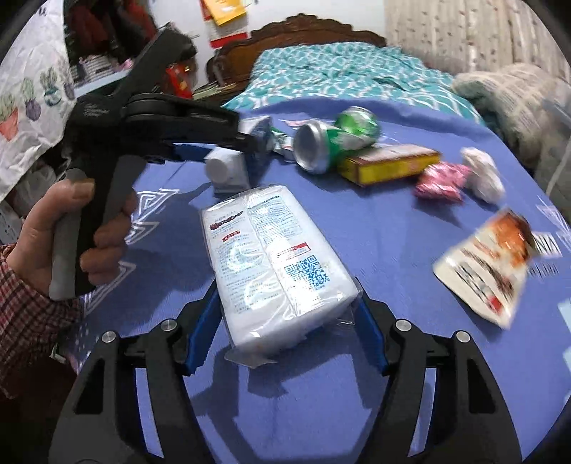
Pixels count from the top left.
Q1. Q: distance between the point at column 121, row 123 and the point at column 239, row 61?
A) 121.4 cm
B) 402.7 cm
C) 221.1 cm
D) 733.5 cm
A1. C)

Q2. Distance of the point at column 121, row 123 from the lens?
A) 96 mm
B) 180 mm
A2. A)

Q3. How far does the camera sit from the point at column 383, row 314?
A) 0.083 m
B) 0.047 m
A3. A)

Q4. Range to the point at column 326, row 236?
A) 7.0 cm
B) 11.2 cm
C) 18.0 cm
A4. C)

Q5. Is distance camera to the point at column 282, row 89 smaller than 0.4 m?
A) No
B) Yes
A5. A)

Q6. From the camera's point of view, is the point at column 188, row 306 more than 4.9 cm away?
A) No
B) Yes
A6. B)

